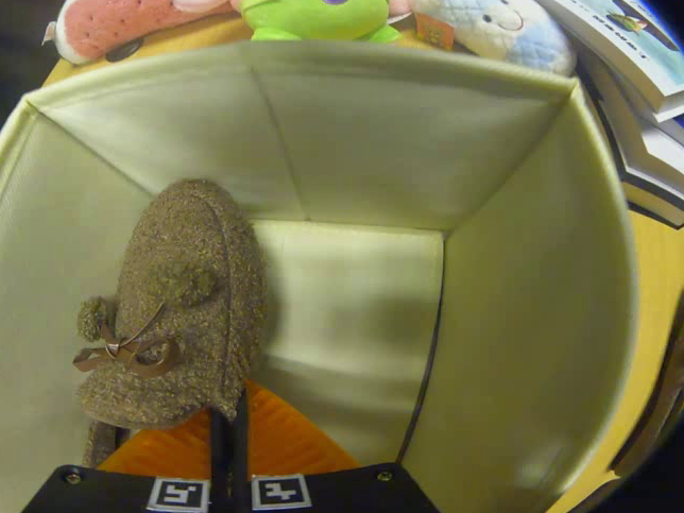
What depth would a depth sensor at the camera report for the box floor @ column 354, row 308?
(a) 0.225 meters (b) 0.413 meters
(a) 0.225 meters
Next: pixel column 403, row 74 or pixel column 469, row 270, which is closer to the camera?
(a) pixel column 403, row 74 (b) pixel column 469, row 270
(a) pixel column 403, row 74
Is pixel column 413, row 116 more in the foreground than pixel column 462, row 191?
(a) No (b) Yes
(b) Yes
